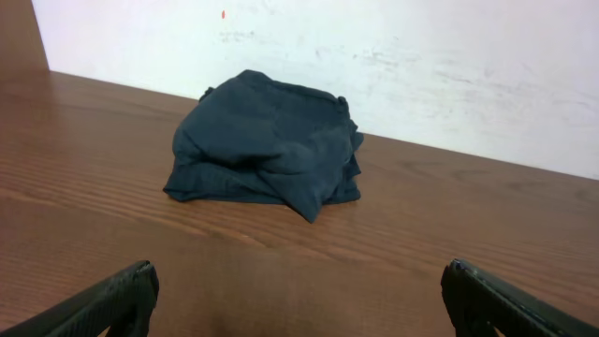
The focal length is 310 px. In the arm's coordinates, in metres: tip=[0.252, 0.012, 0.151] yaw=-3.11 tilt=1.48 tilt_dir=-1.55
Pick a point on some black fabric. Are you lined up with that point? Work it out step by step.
Black fabric: pixel (267, 141)
Where the gripper would land, going straight down: below the picture
Error right in the picture ≈ -0.024 m
Error up in the picture ≈ 0.246 m
Picture right, in the arm's axes = (cos(yaw), sin(yaw)) = (cos(-3.11), sin(-3.11)) = (-1.000, -0.032)
Picture up, in the arm's axes = (-sin(yaw), cos(yaw)) = (0.032, -1.000)
Move = error right × picture right + error up × picture up = -0.024 × (-1.000, -0.032) + 0.246 × (0.032, -1.000) = (0.032, -0.245) m
Target = tip + move = (0.252, 0.012) + (0.032, -0.245) = (0.284, -0.233) m
Distance to move = √(0.032² + (-0.245)²) = 0.247 m
Lined up (within 0.02 m)? 0.247 ≥ 0.02, so no
